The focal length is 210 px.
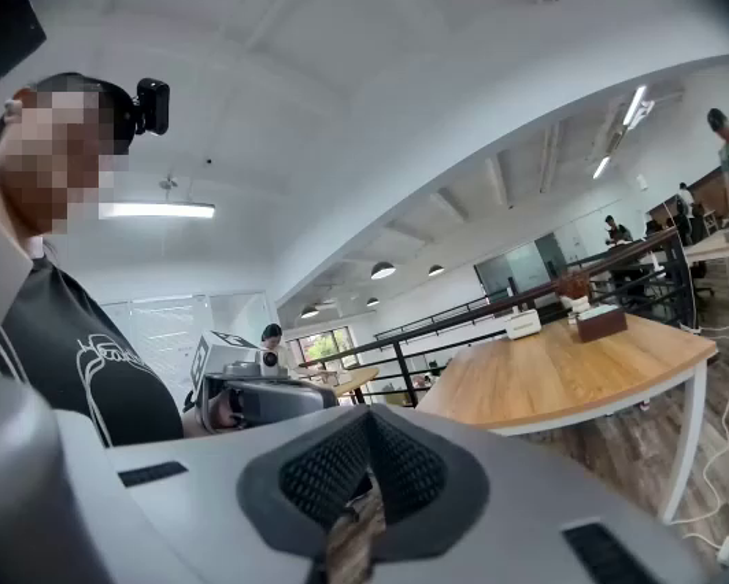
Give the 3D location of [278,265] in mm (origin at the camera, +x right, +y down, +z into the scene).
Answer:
(-1511, -480, 3501)

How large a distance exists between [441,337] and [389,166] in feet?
19.118

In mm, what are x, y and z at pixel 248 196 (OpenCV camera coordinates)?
(-1817, -1516, 2880)

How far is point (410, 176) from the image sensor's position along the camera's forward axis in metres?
1.863

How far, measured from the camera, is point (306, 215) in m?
2.959

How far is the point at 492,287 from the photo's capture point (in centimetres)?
650.9

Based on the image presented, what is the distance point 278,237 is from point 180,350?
7.838 ft

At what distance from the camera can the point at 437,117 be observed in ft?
5.400

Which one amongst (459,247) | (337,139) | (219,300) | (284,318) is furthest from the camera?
(459,247)

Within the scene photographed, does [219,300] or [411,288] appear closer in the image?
[219,300]

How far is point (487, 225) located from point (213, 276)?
7426 millimetres

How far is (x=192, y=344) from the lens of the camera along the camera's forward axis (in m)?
2.392

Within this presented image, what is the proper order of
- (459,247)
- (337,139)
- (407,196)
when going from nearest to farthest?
(407,196) → (337,139) → (459,247)

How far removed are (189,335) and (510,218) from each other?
27.526ft

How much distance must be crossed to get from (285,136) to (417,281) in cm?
620.5

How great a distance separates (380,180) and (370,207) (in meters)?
0.318

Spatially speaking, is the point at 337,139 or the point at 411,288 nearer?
the point at 337,139

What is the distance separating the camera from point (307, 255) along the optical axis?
9.597 ft

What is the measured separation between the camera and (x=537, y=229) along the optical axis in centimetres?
523.9

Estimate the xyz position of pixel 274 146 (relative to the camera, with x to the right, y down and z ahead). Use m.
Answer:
(-1.221, -2.009, 2.397)

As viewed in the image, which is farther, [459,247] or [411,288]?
[411,288]

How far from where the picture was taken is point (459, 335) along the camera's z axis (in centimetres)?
619.3

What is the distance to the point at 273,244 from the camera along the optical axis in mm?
3618
